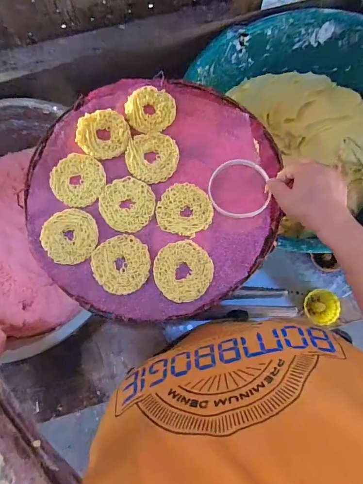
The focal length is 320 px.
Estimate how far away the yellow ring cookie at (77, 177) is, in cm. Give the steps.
Endpoints: (49, 180), (106, 180)
Actual size ≈ 8.5 cm
Size in the image = 106 − 49 = 57 px
Distance from the camera = focal length × actual size / size in the image = 320 × 8.5 / 57 = 47.7 cm
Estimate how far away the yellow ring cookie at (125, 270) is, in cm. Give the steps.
Endpoints: (90, 263), (150, 263)
Actual size ≈ 8.5 cm
Size in the image = 150 − 90 = 60 px
Distance from the camera = focal length × actual size / size in the image = 320 × 8.5 / 60 = 45.3 cm
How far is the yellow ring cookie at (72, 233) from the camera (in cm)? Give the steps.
Endpoints: (39, 236), (98, 236)
Actual size ≈ 8.4 cm
Size in the image = 98 − 39 = 59 px
Distance from the camera = focal length × actual size / size in the image = 320 × 8.4 / 59 = 45.6 cm
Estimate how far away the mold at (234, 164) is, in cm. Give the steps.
Endpoints: (207, 194), (270, 194)
Actual size ≈ 9.0 cm
Size in the image = 270 − 207 = 63 px
Distance from the camera = focal length × actual size / size in the image = 320 × 9.0 / 63 = 45.7 cm
